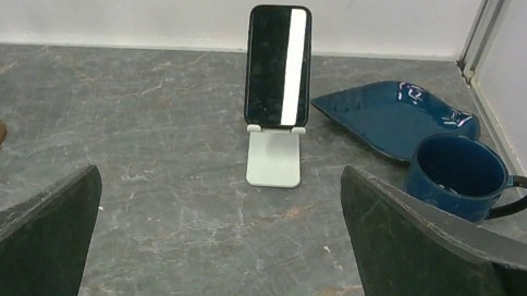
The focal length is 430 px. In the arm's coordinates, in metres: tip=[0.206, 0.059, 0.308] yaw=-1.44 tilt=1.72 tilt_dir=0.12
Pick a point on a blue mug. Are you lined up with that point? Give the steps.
Blue mug: pixel (457, 174)
Spot straight below the gripper: below the image
Error right in the image: about 0.254 m
Error up in the image: about 0.217 m
Image right, in the arm's axes = (cos(yaw), sin(yaw)) = (cos(-1.44), sin(-1.44)) = (0.130, -0.991)
Image up, in the arm's axes = (-sin(yaw), cos(yaw)) = (0.991, 0.130)
Move = error right * image right + error up * image up = 0.254 * (0.130, -0.991) + 0.217 * (0.991, 0.130) = (0.248, -0.224) m
New position = tip + move = (0.206, 0.059) + (0.248, -0.224) = (0.454, -0.165) m
Length of the move = sqrt(0.248^2 + (-0.224)^2) = 0.334 m
Lined up (within 0.02 m)? 0.334 >= 0.02, so no
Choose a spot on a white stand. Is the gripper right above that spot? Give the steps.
White stand: pixel (273, 167)
Spot straight below the gripper: below the image
Error right in the image: about 0.052 m
Error up in the image: about 0.267 m
Image right, in the arm's axes = (cos(yaw), sin(yaw)) = (cos(-1.44), sin(-1.44)) = (0.130, -0.991)
Image up, in the arm's axes = (-sin(yaw), cos(yaw)) = (0.991, 0.130)
Move = error right * image right + error up * image up = 0.052 * (0.130, -0.991) + 0.267 * (0.991, 0.130) = (0.271, -0.017) m
New position = tip + move = (0.206, 0.059) + (0.271, -0.017) = (0.477, 0.042) m
Length of the move = sqrt(0.271^2 + (-0.017)^2) = 0.272 m
Lined up (within 0.02 m)? 0.272 >= 0.02, so no
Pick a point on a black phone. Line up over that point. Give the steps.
Black phone: pixel (278, 69)
Spot straight below the gripper: below the image
Error right in the image: about 0.059 m
Error up in the image: about 0.319 m
Image right, in the arm's axes = (cos(yaw), sin(yaw)) = (cos(-1.44), sin(-1.44)) = (0.130, -0.991)
Image up, in the arm's axes = (-sin(yaw), cos(yaw)) = (0.991, 0.130)
Move = error right * image right + error up * image up = 0.059 * (0.130, -0.991) + 0.319 * (0.991, 0.130) = (0.324, -0.017) m
New position = tip + move = (0.206, 0.059) + (0.324, -0.017) = (0.530, 0.042) m
Length of the move = sqrt(0.324^2 + (-0.017)^2) = 0.324 m
Lined up already (within 0.02 m)? 0.324 >= 0.02, so no
